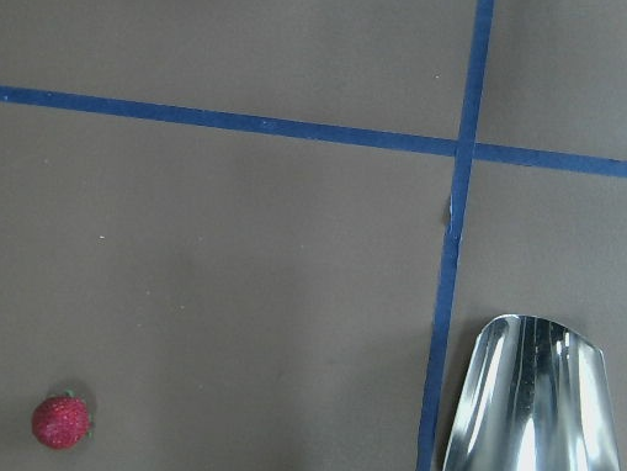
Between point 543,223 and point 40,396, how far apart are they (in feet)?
1.07

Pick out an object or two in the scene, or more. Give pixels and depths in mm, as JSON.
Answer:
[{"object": "metal scoop", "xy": [529, 432], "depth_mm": 324}]

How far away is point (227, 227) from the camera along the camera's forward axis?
349 mm

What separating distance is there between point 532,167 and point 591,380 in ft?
0.42

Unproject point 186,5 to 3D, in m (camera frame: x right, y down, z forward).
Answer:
(-0.078, -0.142, 0.353)

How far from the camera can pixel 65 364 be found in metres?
0.35

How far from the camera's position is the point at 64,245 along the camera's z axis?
0.35m

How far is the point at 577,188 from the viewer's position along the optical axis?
1.117ft

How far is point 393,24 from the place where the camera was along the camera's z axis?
347 millimetres

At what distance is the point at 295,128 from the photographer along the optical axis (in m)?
0.35

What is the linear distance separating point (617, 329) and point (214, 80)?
0.29 m

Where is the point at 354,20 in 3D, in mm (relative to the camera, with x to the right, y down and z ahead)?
(25, -131, 348)

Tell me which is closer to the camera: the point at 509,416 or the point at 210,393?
the point at 509,416

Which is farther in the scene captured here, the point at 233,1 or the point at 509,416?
the point at 233,1

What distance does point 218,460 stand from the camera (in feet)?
1.14

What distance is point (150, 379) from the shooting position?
0.35 meters

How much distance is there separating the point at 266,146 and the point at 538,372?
0.686 ft
